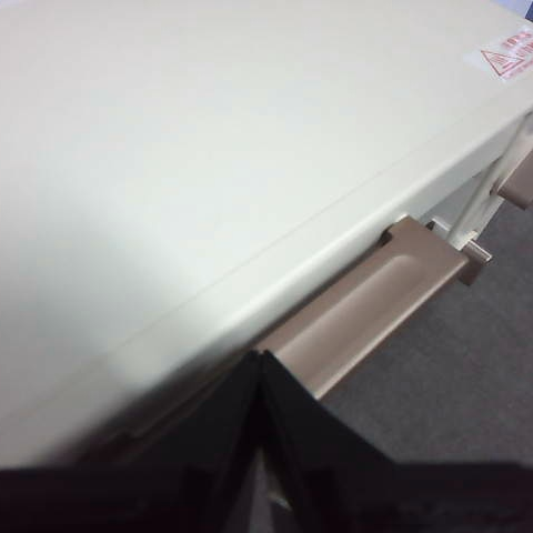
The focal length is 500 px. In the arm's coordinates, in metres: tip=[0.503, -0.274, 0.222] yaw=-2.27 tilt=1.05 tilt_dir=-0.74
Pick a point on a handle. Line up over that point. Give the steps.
Handle: at (361, 312)
Where the gripper would land: (262, 388)
Error right in the image ≈ 0.030 m
Error up in the image ≈ 0.029 m
Image right, in the arm's axes = (cos(yaw), sin(yaw)) = (cos(-2.27), sin(-2.27)) = (-0.644, -0.765)
Image up, in the arm's axes = (-sin(yaw), cos(yaw)) = (0.765, -0.644)
Move = error right × image right + error up × image up = 0.030 × (-0.644, -0.765) + 0.029 × (0.765, -0.644) = (0.003, -0.042) m
Goal = tip + move = (0.503, -0.274) + (0.003, -0.042) = (0.506, -0.316) m
Distance to move = √(0.003² + (-0.042)²) = 0.042 m
Lined up before moving (within 0.02 m)? 0.042 ≥ 0.02, so no
